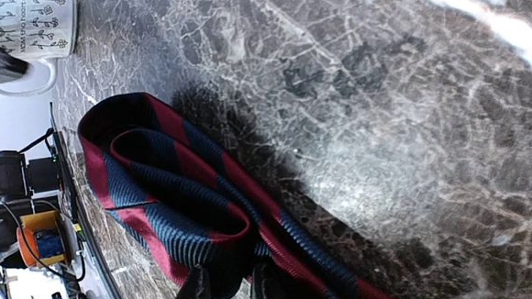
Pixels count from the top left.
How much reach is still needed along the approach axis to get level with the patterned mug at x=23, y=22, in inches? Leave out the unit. 8.7
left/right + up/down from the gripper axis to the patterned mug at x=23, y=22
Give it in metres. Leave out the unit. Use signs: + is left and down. [0.216, -0.062]
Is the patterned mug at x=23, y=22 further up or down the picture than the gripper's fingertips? up
